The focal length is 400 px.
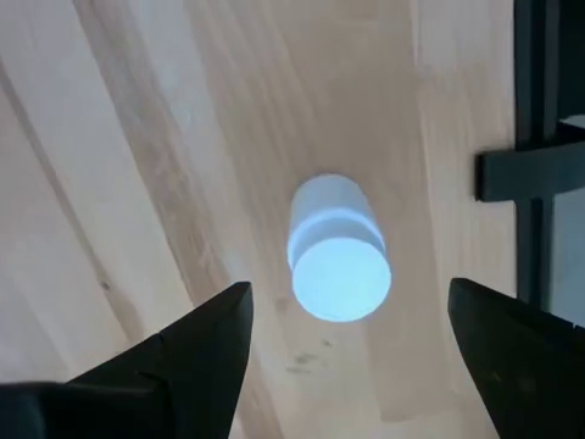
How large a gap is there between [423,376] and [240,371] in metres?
0.202

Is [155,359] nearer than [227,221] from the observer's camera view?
Yes

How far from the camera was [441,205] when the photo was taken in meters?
0.207

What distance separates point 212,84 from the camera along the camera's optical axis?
18.7 cm

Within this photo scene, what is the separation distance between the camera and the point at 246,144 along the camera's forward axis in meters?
0.197

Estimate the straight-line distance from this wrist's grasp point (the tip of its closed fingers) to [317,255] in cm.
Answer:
3.5

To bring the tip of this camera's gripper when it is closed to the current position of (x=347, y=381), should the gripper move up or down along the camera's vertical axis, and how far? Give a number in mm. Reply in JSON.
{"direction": "down", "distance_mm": 87}

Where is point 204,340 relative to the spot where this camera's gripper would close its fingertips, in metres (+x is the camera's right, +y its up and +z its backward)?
(-0.032, -0.002, 0.037)

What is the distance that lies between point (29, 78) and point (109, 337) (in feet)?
0.494

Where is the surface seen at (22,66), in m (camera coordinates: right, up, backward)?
(-0.123, 0.070, -0.186)

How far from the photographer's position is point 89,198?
21.1 cm

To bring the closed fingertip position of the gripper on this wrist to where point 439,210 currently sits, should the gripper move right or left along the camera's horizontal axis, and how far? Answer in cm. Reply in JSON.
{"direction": "right", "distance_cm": 6.3}

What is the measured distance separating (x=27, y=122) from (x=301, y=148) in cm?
13.3

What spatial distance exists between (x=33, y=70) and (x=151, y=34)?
0.059 meters

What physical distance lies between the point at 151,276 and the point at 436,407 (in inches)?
8.23

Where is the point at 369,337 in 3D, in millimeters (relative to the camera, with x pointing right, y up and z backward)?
(48, -73, -243)

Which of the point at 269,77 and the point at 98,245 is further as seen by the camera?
the point at 98,245

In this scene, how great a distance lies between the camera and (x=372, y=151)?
0.646 feet

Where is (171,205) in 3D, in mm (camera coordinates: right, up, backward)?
(-64, 7, -212)

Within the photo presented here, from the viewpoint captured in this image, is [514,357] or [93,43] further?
[93,43]

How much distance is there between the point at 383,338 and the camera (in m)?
0.243

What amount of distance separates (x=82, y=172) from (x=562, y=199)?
0.253 metres

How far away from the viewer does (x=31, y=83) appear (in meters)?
0.189

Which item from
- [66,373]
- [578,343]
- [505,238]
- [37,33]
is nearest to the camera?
[578,343]

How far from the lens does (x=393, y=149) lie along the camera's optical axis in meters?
0.196

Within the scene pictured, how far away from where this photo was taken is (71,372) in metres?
0.261

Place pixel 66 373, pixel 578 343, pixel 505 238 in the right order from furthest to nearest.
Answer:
pixel 66 373, pixel 505 238, pixel 578 343
